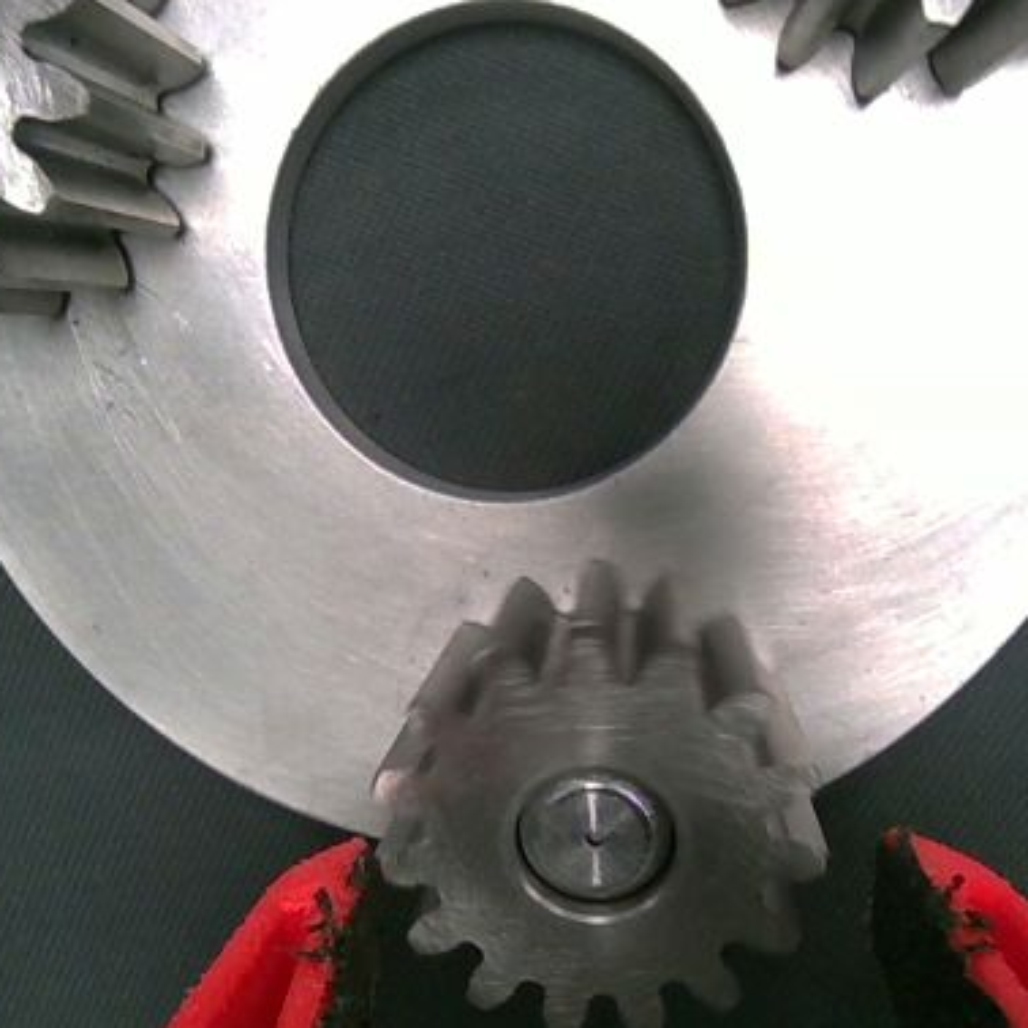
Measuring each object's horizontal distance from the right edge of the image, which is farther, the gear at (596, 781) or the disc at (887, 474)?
the gear
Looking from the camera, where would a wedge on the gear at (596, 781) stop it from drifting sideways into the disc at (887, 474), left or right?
right
